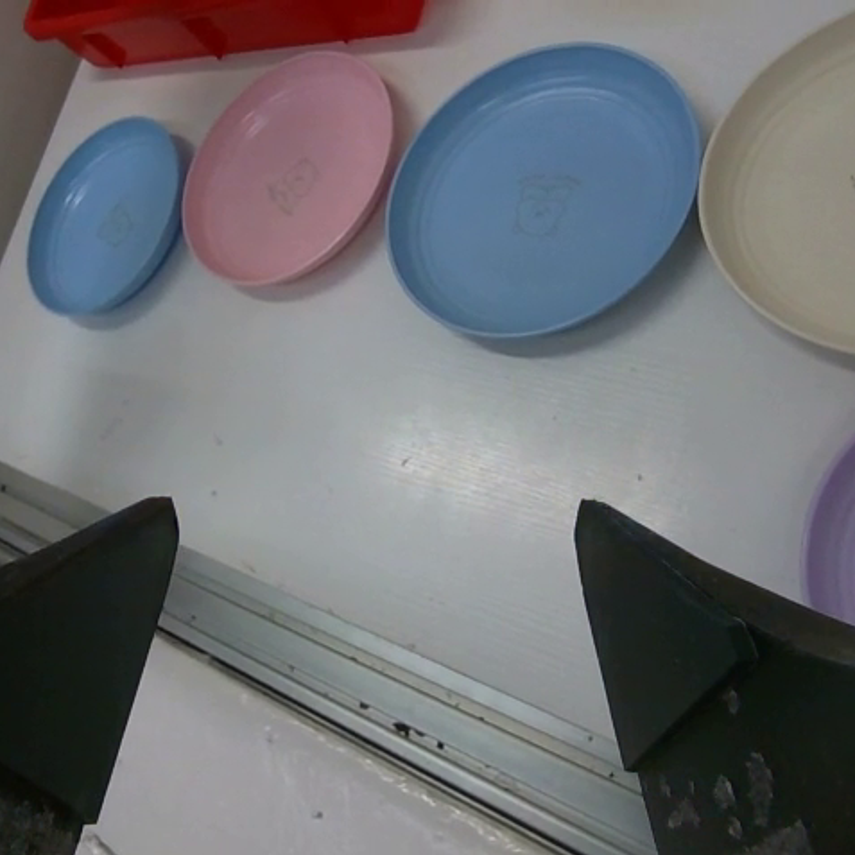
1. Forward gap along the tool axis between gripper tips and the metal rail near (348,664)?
0.090 m ahead.
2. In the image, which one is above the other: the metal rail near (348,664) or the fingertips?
In the image, the fingertips are above the metal rail near (348,664).
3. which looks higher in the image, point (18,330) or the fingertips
Point (18,330) is higher in the image.
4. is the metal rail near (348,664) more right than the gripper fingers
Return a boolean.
false
